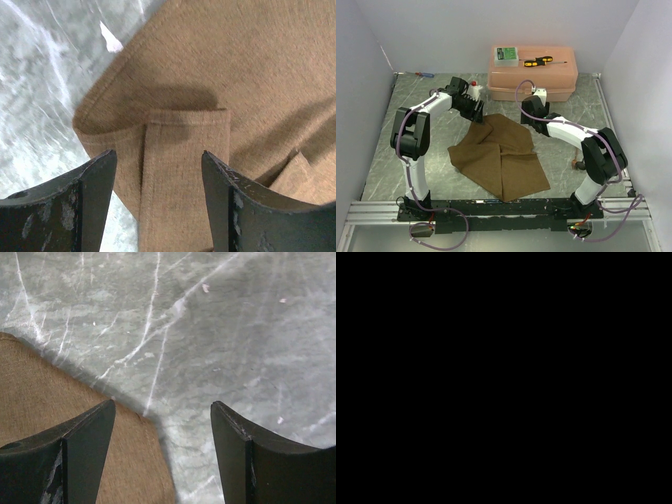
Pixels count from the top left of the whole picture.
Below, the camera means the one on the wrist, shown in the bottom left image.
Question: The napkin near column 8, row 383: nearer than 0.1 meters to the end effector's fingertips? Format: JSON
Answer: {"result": false}

